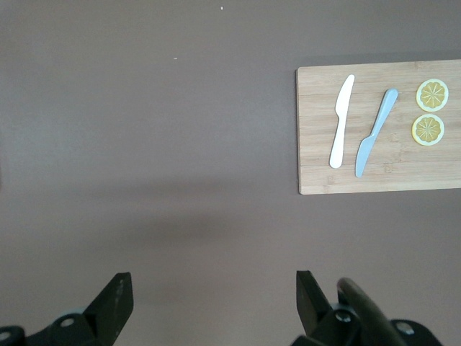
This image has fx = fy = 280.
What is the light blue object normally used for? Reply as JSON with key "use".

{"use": "cutting or spreading food"}

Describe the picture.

A wooden board holding a white knife, a light blue knife and two lemon slices sits on a grey surface, with black gripper parts at the bottom edge.

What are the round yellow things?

They are lemon slices.

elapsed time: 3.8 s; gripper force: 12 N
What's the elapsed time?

3.8 s

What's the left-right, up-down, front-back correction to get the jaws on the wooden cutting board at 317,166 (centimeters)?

17.5 right / 3.3 up / 36.6 forward

